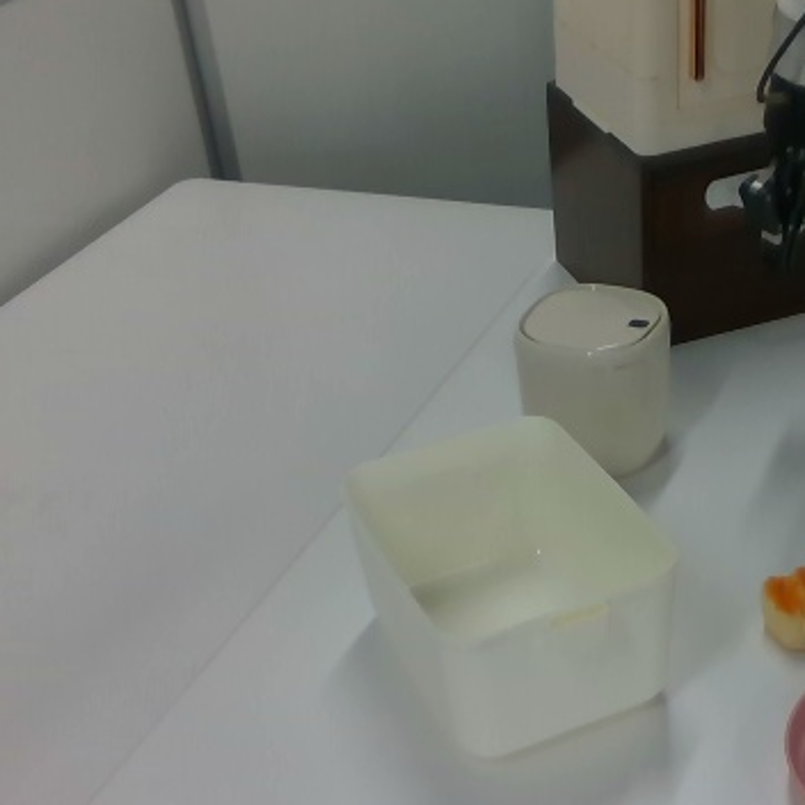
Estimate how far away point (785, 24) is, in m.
1.111
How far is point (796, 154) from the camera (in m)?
1.185
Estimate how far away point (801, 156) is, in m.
1.192
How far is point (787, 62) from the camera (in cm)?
112.4
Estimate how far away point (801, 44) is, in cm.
110.6
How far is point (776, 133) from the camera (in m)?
1.173
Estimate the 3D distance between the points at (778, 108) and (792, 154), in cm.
4.1
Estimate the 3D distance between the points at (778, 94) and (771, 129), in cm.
3.1
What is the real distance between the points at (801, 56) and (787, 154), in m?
0.089
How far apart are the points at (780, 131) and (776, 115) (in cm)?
1.4
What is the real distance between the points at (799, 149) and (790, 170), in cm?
1.8
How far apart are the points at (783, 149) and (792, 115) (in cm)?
3.1
